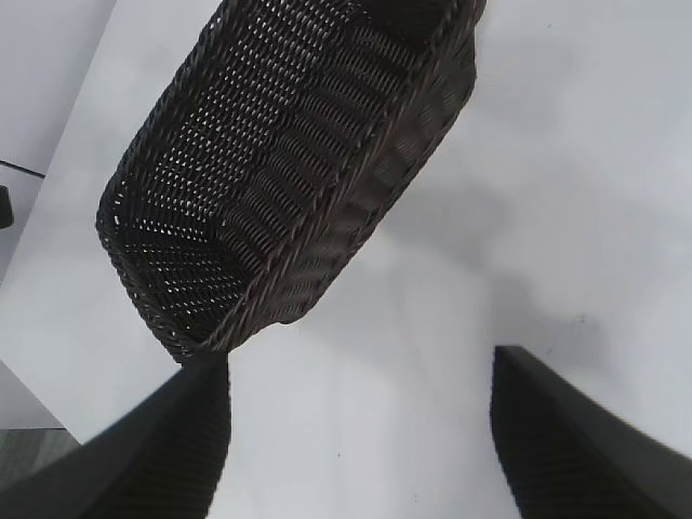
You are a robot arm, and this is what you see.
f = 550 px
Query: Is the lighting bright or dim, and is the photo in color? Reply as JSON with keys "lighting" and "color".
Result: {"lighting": "bright", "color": true}
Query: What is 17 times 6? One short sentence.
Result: 17 times 6 is 102.
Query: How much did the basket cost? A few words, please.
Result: Can't tell from the photo.
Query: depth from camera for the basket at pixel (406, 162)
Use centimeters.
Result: 33.6
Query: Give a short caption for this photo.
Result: Empty dark woven basket on white surface
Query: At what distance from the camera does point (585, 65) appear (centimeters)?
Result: 33.8
